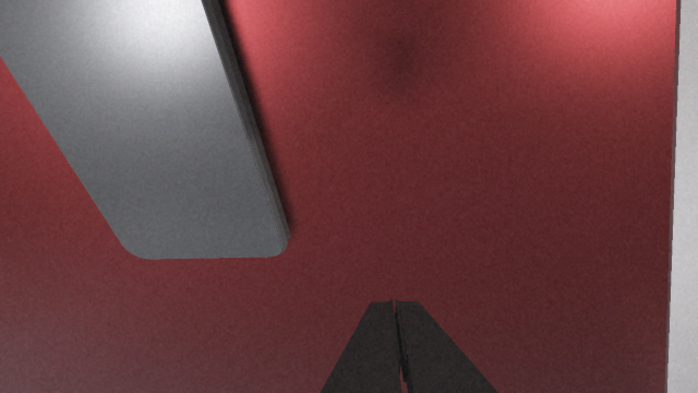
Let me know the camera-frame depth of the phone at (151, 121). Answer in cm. roughly 15 centimetres
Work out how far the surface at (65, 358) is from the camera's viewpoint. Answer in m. roughly 0.29 metres
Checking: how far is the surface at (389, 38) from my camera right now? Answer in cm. roughly 13 centimetres
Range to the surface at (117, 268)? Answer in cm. roughly 22 centimetres
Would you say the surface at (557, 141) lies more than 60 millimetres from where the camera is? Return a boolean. true
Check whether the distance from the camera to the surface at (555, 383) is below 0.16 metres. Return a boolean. false
